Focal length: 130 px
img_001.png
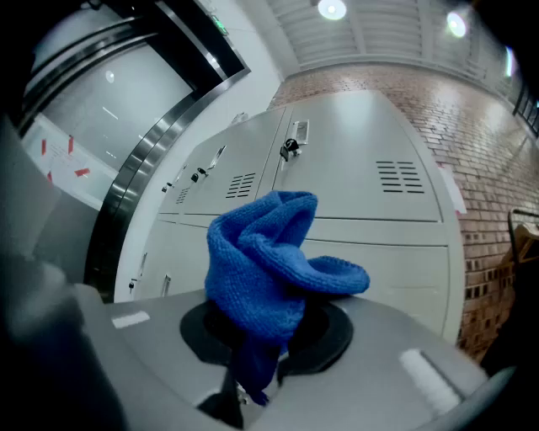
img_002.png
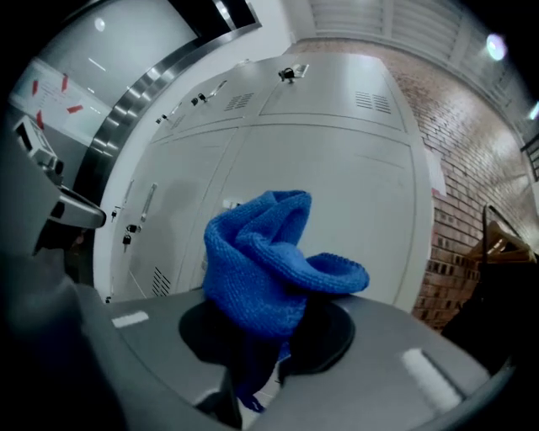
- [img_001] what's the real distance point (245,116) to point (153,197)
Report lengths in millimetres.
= 630
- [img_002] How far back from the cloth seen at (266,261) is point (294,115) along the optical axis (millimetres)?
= 112
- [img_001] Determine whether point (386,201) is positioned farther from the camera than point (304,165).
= no
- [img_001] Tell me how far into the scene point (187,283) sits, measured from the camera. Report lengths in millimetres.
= 220
